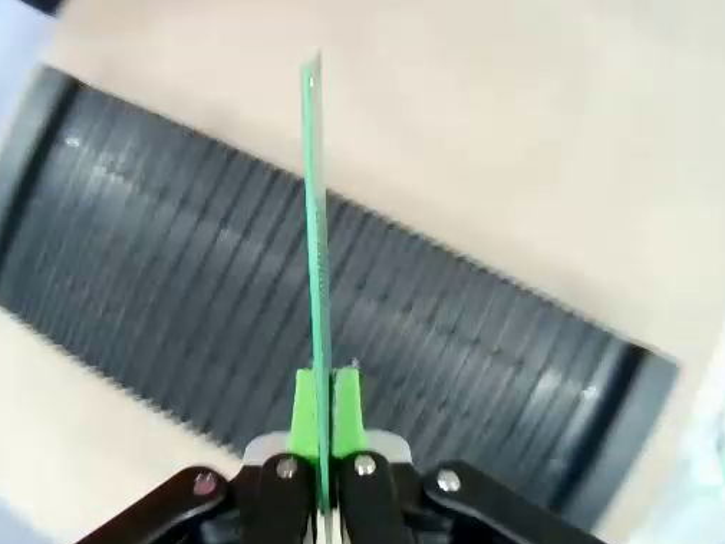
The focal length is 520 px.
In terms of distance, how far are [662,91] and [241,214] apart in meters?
0.320

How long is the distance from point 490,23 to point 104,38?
0.966 ft

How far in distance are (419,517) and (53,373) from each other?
343mm

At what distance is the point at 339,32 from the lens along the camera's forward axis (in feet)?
1.110

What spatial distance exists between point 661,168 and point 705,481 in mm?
379

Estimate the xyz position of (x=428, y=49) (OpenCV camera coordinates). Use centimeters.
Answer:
(4.7, -15.4, 33.6)

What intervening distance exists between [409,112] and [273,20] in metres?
0.120

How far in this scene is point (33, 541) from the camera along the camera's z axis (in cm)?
104.6

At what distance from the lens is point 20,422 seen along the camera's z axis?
1.111 feet

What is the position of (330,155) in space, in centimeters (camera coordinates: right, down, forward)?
(-2.0, -7.7, 33.8)

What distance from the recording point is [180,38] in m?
0.342

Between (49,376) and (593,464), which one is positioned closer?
(593,464)

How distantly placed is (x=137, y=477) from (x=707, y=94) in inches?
20.49

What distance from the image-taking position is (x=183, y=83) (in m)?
0.341

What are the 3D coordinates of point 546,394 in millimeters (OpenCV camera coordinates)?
(117, 77, 310)

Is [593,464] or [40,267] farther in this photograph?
[40,267]

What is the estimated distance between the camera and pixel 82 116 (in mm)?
321

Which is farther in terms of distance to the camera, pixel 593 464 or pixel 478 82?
pixel 478 82

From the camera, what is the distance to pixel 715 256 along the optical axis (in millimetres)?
331

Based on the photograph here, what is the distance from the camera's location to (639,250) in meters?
0.333

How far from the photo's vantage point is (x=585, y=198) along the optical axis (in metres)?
0.334
